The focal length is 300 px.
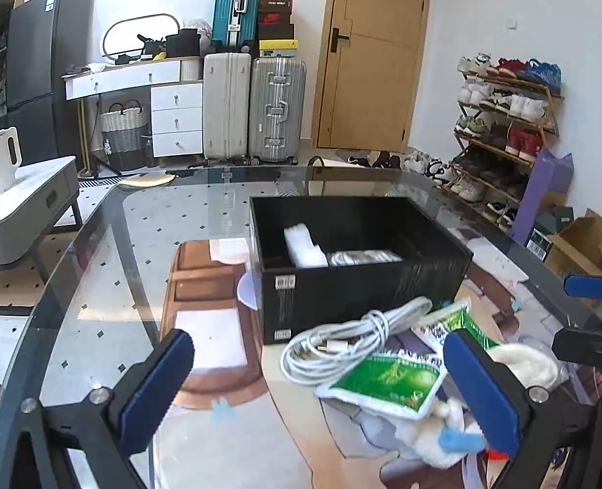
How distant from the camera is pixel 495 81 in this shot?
1.263 metres

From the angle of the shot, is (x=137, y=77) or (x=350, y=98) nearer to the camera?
(x=137, y=77)

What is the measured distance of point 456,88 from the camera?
186.0cm

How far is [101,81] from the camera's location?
137.8cm

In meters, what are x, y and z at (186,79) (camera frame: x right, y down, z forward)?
(-0.731, -1.028, 1.573)

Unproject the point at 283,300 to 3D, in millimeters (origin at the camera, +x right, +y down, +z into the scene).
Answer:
(-12, 38, 201)

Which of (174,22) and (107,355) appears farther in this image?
(174,22)

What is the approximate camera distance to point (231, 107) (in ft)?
5.603

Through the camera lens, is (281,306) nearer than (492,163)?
Yes

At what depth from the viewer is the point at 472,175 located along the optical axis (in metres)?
1.603

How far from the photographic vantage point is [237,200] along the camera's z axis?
462mm

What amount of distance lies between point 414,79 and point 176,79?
2006 mm

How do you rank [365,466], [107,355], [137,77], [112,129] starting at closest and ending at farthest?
[365,466] < [107,355] < [137,77] < [112,129]

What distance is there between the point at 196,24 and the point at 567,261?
100.54 inches

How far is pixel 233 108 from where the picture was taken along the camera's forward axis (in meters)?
1.714

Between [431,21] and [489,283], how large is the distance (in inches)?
107.04

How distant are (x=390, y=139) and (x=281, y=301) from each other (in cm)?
272.1

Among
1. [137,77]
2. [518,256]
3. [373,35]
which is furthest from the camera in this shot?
[373,35]

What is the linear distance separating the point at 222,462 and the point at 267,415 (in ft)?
0.151

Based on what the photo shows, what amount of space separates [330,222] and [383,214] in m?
0.062

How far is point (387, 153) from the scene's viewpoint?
211.4cm

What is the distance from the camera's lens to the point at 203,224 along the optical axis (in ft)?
1.275

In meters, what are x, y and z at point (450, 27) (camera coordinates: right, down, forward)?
(1.176, -1.772, 1.725)
